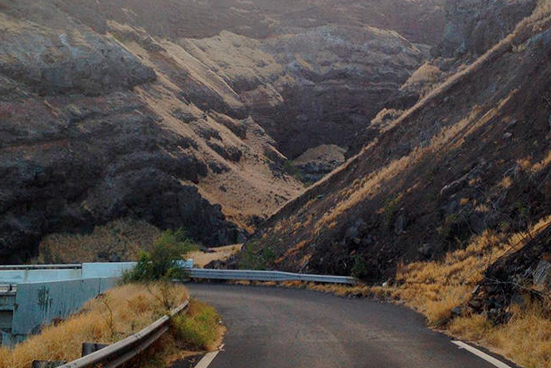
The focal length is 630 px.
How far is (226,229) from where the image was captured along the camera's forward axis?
210 feet

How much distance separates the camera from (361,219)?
29.4m

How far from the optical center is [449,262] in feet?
67.0

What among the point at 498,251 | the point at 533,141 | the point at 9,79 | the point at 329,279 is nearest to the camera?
the point at 498,251

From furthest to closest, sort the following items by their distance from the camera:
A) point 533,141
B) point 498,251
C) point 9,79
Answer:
point 9,79
point 533,141
point 498,251

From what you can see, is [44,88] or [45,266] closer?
[45,266]

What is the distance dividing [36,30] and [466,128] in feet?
173

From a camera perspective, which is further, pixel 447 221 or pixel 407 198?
pixel 407 198

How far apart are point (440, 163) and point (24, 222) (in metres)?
42.7

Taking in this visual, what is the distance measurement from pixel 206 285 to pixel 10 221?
3161 cm

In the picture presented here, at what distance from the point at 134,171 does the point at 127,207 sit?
3.86m

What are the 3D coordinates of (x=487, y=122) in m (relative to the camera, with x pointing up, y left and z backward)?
(2.71, -9.40, -27.36)

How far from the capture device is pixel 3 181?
187 feet

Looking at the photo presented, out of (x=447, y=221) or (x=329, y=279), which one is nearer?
(x=447, y=221)

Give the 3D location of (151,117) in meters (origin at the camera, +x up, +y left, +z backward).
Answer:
(7.22, 13.41, -68.06)

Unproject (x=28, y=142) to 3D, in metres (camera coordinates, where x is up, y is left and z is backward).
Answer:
(3.92, 23.20, -59.62)

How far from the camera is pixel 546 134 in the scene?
21.4 m

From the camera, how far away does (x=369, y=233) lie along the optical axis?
91.1ft

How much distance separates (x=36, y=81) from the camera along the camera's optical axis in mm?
62920

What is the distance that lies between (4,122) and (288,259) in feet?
121

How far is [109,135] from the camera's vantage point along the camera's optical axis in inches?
2557

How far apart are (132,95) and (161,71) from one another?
37.6ft

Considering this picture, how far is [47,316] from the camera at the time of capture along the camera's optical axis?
70.6ft
